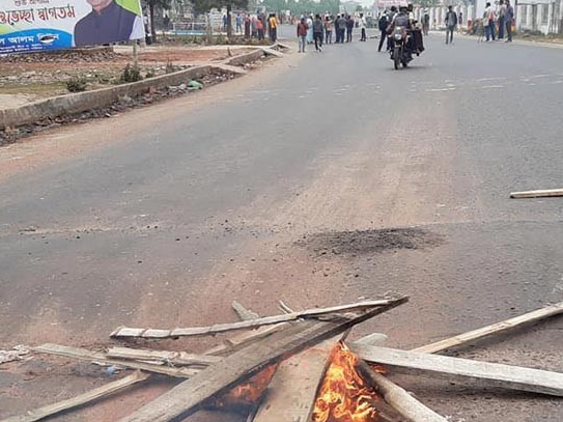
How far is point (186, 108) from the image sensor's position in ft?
41.6

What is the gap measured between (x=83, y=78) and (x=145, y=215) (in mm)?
9927

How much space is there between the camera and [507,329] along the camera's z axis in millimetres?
3598

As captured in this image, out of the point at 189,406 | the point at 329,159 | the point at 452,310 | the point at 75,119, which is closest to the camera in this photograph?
the point at 189,406

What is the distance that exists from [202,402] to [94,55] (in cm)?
2536

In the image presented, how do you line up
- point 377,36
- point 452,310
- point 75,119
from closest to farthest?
point 452,310 < point 75,119 < point 377,36

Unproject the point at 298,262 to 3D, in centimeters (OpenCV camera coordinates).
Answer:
(9, 27, 464)

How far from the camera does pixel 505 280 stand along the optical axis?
4179 millimetres

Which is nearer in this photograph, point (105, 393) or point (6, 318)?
point (105, 393)

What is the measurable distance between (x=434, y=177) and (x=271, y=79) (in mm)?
12310

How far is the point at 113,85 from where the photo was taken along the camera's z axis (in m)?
14.3

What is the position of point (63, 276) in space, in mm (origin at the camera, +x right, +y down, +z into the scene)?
(-1088, 328, 4613)

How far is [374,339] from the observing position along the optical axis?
3475 mm

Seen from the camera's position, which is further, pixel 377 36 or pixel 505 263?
pixel 377 36

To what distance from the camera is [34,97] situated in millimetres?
13118

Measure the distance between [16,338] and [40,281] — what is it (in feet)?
2.21

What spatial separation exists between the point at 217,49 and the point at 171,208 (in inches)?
1116

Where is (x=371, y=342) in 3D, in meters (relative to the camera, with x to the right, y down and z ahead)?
(0.35, 0.51, 3.44)

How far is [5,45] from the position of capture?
15431mm

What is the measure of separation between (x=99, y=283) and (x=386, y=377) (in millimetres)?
1830

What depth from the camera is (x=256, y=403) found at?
2991mm

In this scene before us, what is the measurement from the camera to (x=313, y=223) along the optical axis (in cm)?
541

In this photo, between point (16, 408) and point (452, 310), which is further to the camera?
point (452, 310)
